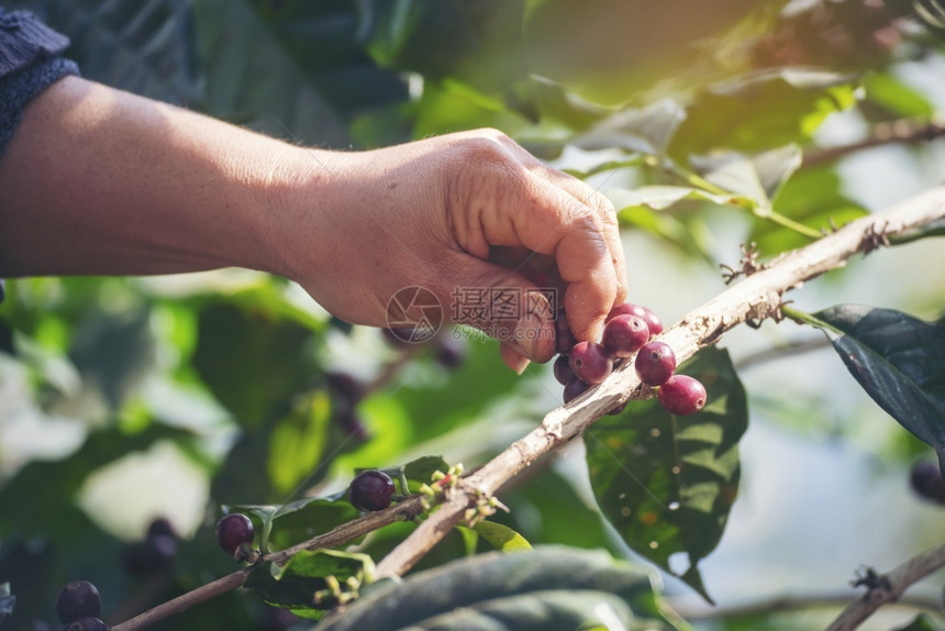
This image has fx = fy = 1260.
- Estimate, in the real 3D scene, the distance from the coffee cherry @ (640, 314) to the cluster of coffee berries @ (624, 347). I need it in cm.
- Approximately 2.2 cm
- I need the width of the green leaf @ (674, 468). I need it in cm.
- Approximately 5.4 cm
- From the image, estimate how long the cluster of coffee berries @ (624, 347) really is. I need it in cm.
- Approximately 4.6 cm
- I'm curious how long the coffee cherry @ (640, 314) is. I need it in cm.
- Approximately 1.6 cm
